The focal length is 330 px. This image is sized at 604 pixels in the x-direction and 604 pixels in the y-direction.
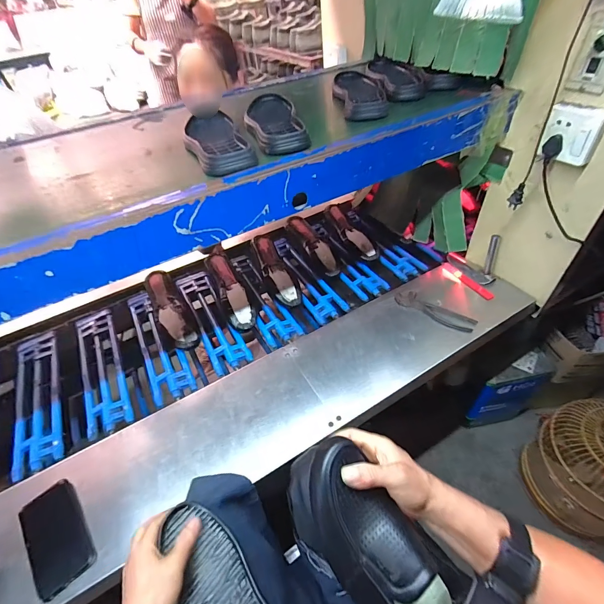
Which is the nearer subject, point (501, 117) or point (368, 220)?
point (501, 117)

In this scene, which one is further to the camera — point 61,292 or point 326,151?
point 326,151

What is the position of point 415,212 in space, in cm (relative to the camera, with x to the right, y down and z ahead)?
(35.3, -27.4, 100.8)

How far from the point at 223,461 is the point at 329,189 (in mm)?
530

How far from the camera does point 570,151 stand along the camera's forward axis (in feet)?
1.968

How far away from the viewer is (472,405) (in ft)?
4.231

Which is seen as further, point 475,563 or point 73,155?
point 73,155

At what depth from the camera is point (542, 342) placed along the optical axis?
121.2 cm

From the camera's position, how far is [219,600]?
418mm

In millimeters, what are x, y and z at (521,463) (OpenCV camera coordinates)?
(860, 632, 1253)

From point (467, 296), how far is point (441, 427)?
0.726 meters

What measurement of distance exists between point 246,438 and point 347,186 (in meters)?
0.513

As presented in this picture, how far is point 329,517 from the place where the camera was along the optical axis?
0.351 meters

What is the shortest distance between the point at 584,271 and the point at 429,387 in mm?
717

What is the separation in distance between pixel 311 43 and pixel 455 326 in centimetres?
130.3

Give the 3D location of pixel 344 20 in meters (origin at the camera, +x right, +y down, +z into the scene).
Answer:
(0.133, -0.861, 1.013)

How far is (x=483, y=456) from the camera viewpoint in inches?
51.24

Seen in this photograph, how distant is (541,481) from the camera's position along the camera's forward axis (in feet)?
3.739

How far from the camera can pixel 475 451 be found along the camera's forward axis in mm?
1317

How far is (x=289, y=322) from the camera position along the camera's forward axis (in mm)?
904

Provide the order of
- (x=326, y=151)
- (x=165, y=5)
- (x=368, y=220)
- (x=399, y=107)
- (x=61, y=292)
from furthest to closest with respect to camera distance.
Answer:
(x=165, y=5), (x=368, y=220), (x=399, y=107), (x=326, y=151), (x=61, y=292)

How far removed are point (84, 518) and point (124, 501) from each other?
6.2 cm

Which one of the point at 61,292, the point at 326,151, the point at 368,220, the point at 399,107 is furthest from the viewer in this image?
the point at 368,220
